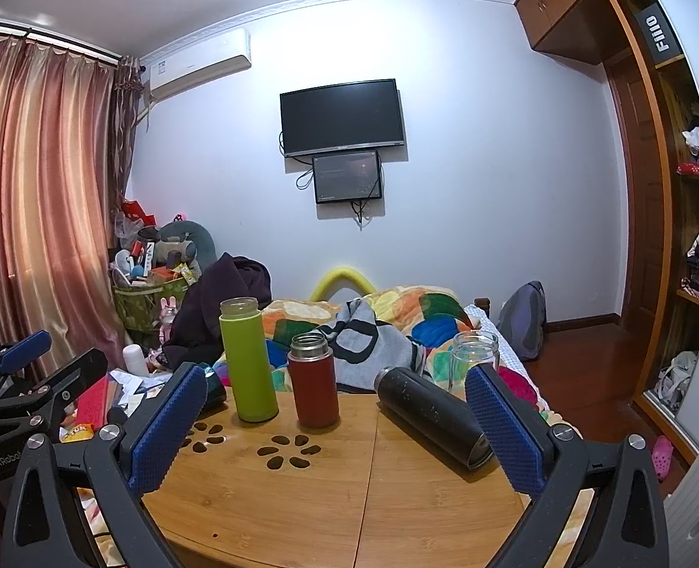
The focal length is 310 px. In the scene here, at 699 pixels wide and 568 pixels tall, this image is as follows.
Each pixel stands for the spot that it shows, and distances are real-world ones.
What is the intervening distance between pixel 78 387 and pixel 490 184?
203.5cm

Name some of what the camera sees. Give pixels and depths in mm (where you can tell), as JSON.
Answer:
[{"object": "clear glass jar", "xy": [474, 358]}, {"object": "black flask", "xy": [433, 418], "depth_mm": 326}]

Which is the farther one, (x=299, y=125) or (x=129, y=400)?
(x=299, y=125)

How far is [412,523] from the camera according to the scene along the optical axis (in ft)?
0.731

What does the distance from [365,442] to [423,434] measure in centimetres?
7.7

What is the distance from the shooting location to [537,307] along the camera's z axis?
1.611m

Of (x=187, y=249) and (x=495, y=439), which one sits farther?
(x=187, y=249)

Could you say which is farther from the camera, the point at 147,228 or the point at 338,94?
the point at 147,228

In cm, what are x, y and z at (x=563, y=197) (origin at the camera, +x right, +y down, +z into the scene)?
(147.0, -57.8, 167.1)

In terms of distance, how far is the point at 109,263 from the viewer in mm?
1685

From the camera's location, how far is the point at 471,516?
0.218 m

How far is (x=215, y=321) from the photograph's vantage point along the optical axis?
3.494ft

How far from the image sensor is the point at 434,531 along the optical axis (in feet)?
0.685

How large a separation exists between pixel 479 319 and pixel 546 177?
1258 millimetres

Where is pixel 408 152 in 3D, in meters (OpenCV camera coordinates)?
(0.366, -0.798, 1.741)

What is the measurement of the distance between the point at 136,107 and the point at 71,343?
1.900m

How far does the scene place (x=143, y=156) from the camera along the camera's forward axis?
6.267 ft

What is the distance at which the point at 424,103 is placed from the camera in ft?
5.411
